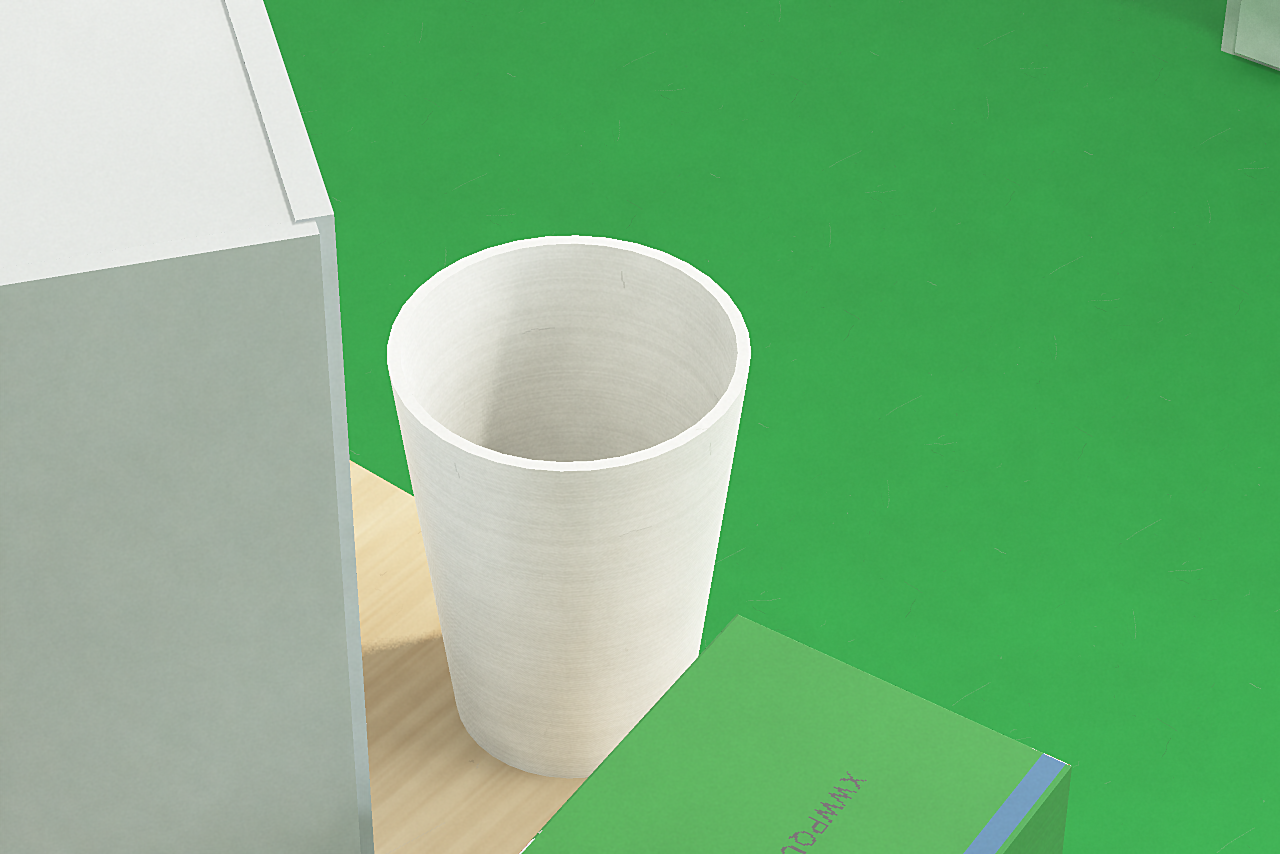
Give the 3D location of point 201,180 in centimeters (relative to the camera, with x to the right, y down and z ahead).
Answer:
(-6.6, -3.7, 58.5)

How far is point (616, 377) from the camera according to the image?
0.926 m

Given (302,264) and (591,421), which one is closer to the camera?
(302,264)

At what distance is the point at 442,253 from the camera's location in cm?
229.7

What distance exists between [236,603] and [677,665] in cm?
30.8

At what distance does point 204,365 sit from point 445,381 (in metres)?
0.325

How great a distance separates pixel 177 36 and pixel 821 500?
60.47 inches

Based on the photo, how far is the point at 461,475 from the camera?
0.860 metres

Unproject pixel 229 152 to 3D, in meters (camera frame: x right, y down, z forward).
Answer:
(-0.063, -0.042, 0.590)

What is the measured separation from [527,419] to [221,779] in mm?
298

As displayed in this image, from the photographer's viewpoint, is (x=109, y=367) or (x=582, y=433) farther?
(x=582, y=433)

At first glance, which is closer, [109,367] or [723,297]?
[109,367]

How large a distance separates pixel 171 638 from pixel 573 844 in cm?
7.5

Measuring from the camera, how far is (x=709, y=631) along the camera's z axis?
6.751 feet

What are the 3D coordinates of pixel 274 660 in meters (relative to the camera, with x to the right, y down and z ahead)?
(-0.060, 0.038, 0.630)

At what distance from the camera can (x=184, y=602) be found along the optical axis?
24.27 inches

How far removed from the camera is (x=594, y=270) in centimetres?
91.1

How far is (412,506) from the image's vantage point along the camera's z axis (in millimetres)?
1002

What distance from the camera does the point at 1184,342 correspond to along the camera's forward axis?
2237 millimetres

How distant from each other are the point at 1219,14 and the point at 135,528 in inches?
76.84

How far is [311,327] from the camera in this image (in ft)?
1.924
